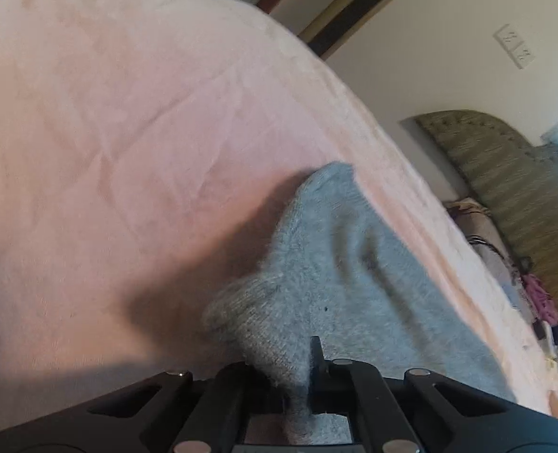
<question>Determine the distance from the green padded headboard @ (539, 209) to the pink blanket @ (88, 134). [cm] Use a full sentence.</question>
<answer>From the green padded headboard @ (539, 209) to the pink blanket @ (88, 134) it is 156.4cm.</answer>
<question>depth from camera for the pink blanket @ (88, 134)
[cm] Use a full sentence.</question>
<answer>The camera sees the pink blanket @ (88, 134) at a depth of 17.5cm.</answer>
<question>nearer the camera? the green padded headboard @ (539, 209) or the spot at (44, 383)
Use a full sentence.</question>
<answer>Of the green padded headboard @ (539, 209) and the spot at (44, 383), nearest the camera position is the spot at (44, 383).</answer>
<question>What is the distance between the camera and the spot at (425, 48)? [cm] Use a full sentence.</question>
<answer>The spot at (425, 48) appears at a camera distance of 113.8cm.</answer>
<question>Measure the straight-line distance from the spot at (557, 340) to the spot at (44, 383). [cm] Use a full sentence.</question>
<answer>The distance from the spot at (557, 340) to the spot at (44, 383) is 175.0cm.</answer>
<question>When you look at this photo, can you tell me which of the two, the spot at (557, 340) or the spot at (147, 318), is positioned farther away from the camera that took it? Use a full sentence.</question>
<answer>Of the spot at (557, 340) and the spot at (147, 318), the one sitting further away is the spot at (557, 340).</answer>
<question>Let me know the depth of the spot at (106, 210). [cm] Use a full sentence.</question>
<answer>The estimated depth of the spot at (106, 210) from the camera is 15.9cm.</answer>
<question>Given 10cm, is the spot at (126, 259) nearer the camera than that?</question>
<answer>Nope</answer>
